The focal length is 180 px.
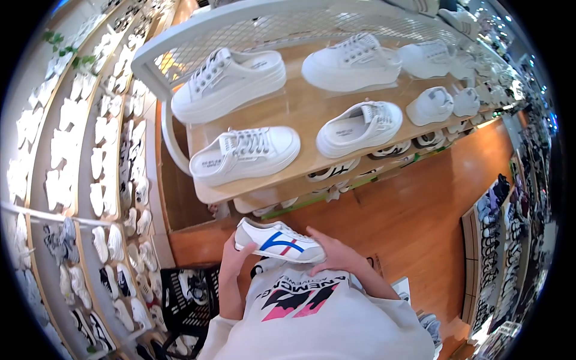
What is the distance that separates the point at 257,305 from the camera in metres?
0.298

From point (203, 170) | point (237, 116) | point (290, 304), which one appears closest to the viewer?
point (290, 304)

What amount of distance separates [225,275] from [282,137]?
33.3cm

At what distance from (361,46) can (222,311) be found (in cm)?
64.9

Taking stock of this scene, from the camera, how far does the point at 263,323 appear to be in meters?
0.222

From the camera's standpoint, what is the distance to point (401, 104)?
1.308 ft

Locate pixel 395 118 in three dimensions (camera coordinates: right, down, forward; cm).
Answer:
(25.1, -13.5, 33.7)

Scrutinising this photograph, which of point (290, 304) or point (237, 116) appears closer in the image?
point (290, 304)

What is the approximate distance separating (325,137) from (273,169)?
0.121 meters

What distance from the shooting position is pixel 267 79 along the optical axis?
0.973 ft

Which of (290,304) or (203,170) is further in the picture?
(203,170)

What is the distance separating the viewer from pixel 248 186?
38.4cm

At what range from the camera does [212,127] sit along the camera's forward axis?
0.410 meters

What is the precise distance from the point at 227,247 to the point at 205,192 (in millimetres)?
142

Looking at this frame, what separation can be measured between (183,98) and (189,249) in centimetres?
158.7

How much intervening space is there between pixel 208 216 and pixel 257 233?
927 mm

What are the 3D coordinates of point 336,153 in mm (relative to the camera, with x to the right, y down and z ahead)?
(105, -49, 344)

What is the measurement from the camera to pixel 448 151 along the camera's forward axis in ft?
3.975

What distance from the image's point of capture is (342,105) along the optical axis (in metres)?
0.423

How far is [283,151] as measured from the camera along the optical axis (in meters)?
0.342

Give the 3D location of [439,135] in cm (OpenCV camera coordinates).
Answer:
(76.0, -20.7, 62.6)

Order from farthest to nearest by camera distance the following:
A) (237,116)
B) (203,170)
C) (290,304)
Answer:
(237,116) > (203,170) > (290,304)
